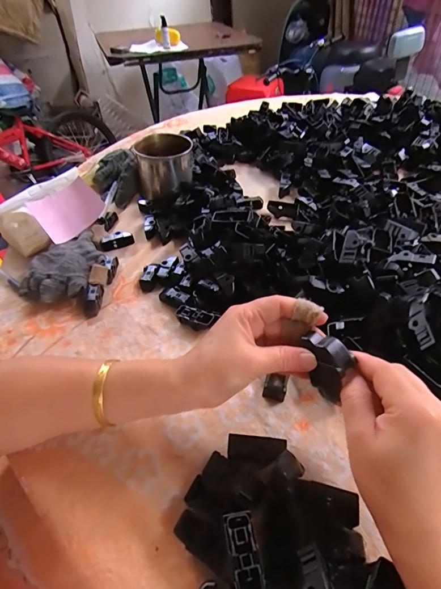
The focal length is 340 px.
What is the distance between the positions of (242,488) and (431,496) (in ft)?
0.436

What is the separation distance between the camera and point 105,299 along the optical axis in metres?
0.432

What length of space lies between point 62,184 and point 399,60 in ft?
5.925

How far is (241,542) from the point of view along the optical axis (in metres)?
0.227

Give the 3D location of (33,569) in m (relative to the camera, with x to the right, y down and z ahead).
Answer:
(-0.148, 0.218, 0.266)

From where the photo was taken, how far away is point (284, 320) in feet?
0.927

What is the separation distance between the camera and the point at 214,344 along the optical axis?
0.264 m

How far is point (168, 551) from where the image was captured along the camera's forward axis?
0.252m

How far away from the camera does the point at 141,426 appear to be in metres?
0.315

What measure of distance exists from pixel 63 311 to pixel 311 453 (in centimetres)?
32.4

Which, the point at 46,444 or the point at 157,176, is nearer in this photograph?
the point at 46,444

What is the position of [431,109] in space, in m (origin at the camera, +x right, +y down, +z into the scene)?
(0.403, -0.353, 0.641)

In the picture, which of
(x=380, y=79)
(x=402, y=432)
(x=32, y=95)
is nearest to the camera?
(x=402, y=432)

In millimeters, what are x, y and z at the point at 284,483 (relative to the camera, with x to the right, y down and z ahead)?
(48, 141, 251)

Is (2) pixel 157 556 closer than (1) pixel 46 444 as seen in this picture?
Yes

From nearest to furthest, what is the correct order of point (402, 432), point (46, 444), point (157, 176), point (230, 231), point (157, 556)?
point (402, 432) < point (157, 556) < point (46, 444) < point (230, 231) < point (157, 176)

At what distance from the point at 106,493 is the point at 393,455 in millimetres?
224

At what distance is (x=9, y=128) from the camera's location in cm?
159.6

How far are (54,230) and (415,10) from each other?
2.612 metres

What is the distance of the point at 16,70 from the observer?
6.975 ft

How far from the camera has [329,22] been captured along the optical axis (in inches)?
89.01

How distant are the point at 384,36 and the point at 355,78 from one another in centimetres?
68.1

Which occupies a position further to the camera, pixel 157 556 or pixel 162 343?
pixel 162 343
